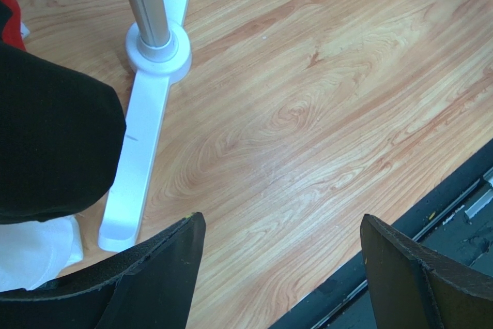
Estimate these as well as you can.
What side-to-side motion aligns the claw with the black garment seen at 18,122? In the left-right direction, the black garment seen at 18,122 is displaced from the claw by 8.6 cm left.
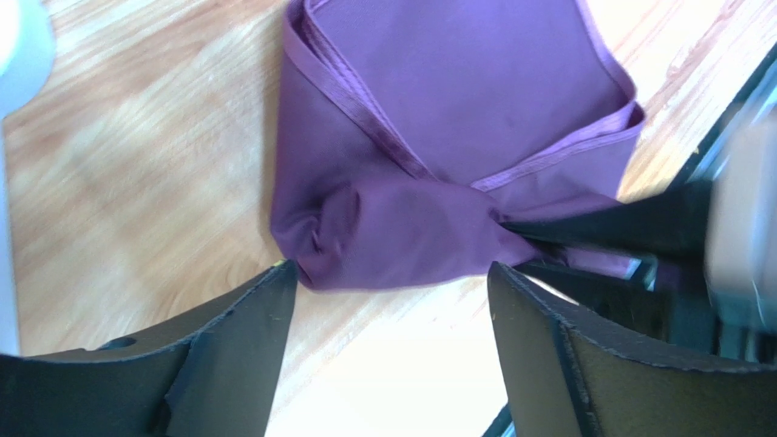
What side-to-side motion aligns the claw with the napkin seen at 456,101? In the left-right direction, the napkin seen at 456,101 is displaced from the claw by 3.4 cm right.
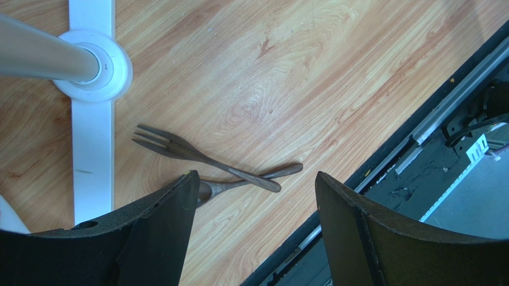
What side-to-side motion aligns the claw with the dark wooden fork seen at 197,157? In the left-right direction, the dark wooden fork seen at 197,157 is displaced from the claw by 6.2 cm left.
